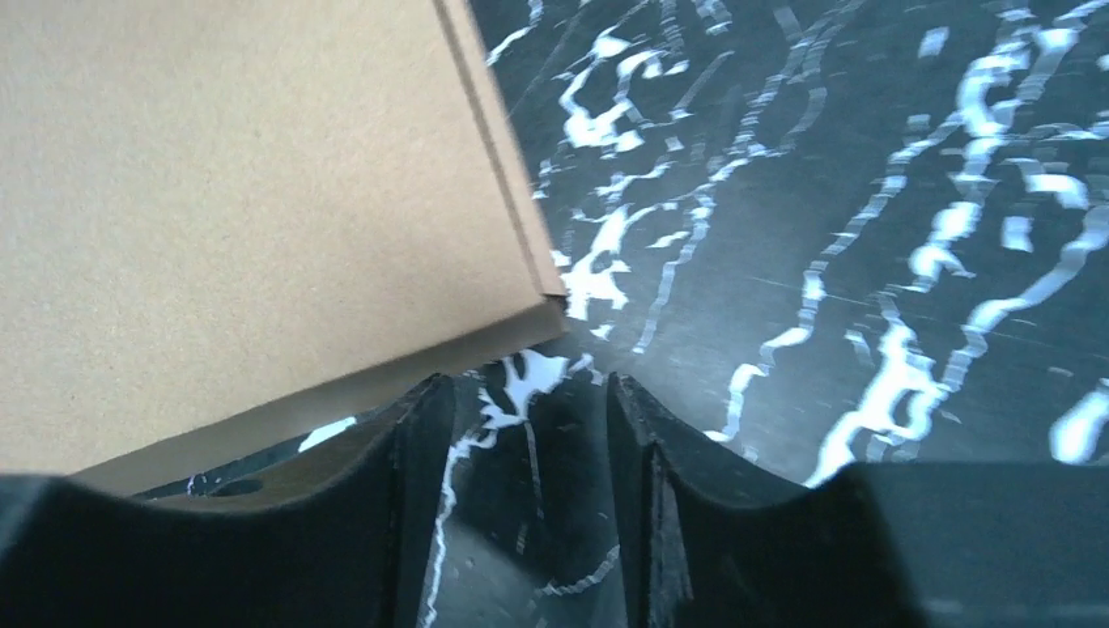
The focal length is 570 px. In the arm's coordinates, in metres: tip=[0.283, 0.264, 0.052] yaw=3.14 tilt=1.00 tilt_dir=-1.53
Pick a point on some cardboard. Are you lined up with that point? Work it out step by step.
Cardboard: pixel (275, 249)
Going straight down, the gripper lands at: (536, 388)
Error right in the picture: about -0.053 m
Error up in the picture: about 0.031 m
Picture right, in the arm's axes = (cos(yaw), sin(yaw)) = (cos(3.14), sin(3.14)) = (-1.000, 0.002)
Picture up, in the arm's axes = (-sin(yaw), cos(yaw)) = (-0.002, -1.000)
Move = error right * picture right + error up * picture up = -0.053 * (-1.000, 0.002) + 0.031 * (-0.002, -1.000) = (0.053, -0.031) m
New position = tip + move = (0.283, 0.264) + (0.053, -0.031) = (0.336, 0.233) m
Distance to move = sqrt(0.053^2 + (-0.031)^2) = 0.061 m
Lined up (within 0.02 m)? 0.061 >= 0.02, so no
